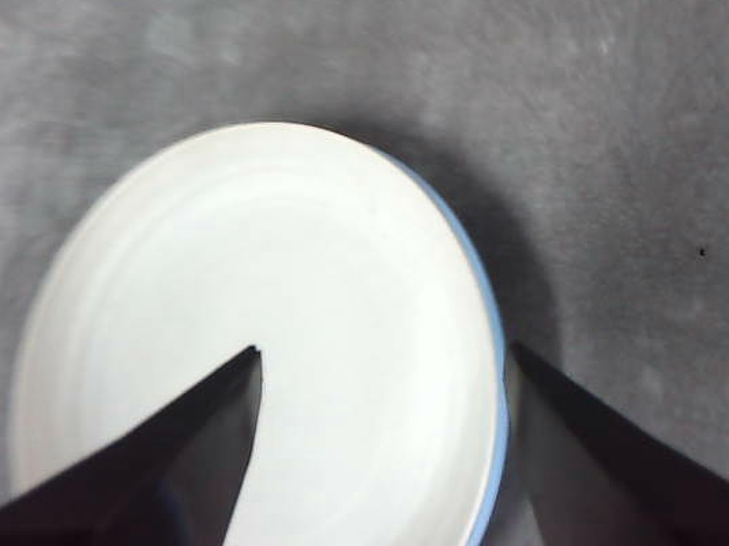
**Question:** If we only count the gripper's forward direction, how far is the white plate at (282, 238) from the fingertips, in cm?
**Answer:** 13.3

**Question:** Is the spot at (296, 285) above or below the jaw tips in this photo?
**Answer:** above

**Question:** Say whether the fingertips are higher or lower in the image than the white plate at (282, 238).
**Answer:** lower

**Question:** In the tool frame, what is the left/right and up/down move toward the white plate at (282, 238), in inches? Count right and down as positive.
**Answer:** -1.6, 1.2

